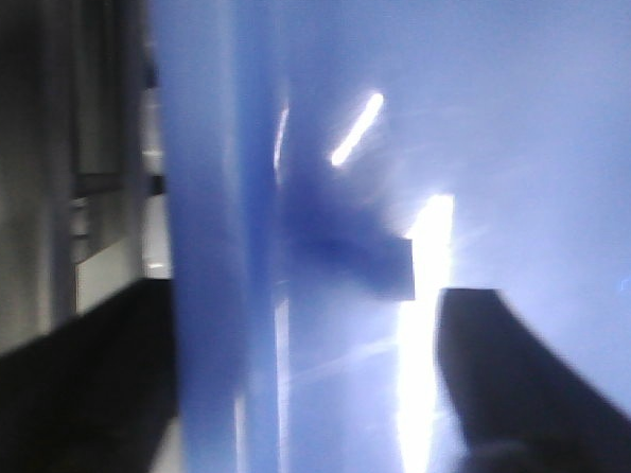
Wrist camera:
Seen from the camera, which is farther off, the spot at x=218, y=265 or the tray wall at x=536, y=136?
The tray wall at x=536, y=136
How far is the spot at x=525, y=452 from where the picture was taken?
72 millimeters
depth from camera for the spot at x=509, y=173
137 millimeters
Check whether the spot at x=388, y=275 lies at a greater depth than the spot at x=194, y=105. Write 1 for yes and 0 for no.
1
